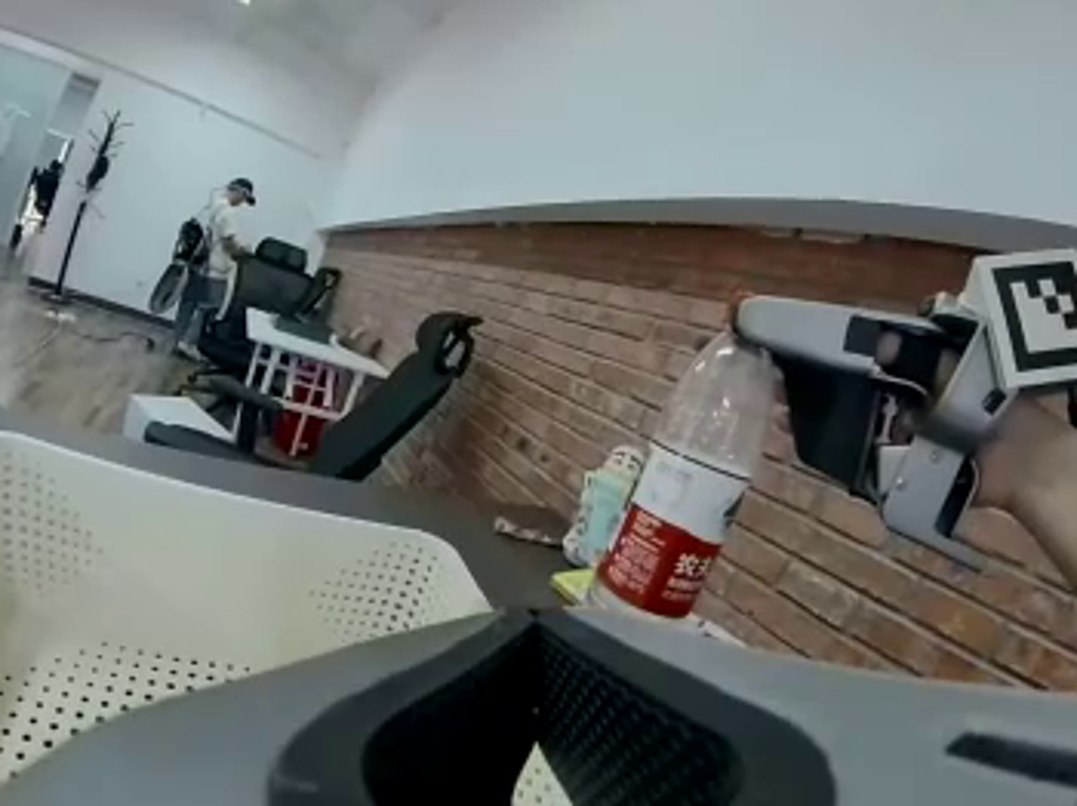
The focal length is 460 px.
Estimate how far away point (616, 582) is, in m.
0.24
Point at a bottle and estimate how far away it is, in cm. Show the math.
Location: (709, 444)
Endpoints: (646, 462), (737, 500)
Span in pixels = sqrt((737 - 646)^2 + (500 - 462)^2) = 99 px
Actual span: about 5.4 cm
Depth = focal length * actual span / span in pixels = 460 * 5.4 / 99 = 25.1 cm
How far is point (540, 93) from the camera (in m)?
1.33
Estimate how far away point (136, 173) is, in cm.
334.0
